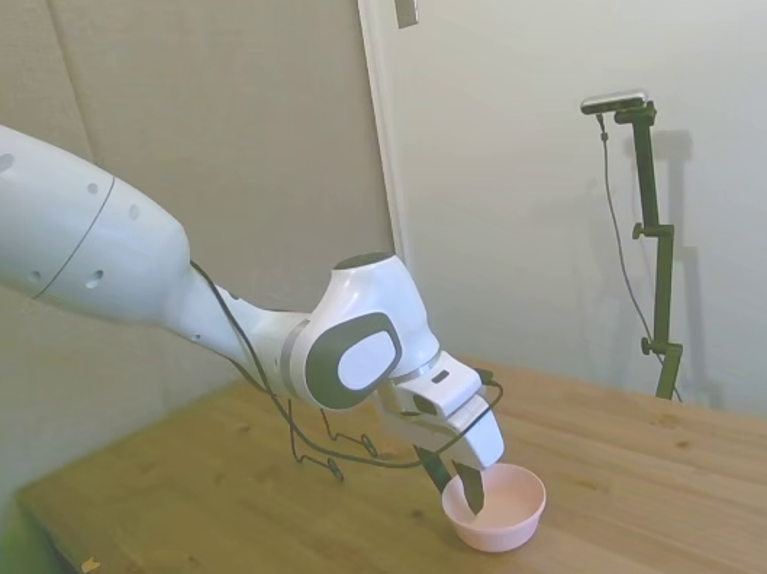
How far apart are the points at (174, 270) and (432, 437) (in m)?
0.354
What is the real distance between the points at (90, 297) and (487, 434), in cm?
39.7
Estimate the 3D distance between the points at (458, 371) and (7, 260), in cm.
41.5
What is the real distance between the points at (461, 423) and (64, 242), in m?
0.393
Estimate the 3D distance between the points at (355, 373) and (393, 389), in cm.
8.9
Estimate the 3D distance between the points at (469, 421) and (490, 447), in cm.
4.1
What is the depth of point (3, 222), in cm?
37.5
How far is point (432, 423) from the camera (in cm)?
65.8
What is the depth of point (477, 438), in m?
0.603
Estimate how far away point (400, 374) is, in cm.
62.3
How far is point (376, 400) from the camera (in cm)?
73.4
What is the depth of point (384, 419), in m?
0.742
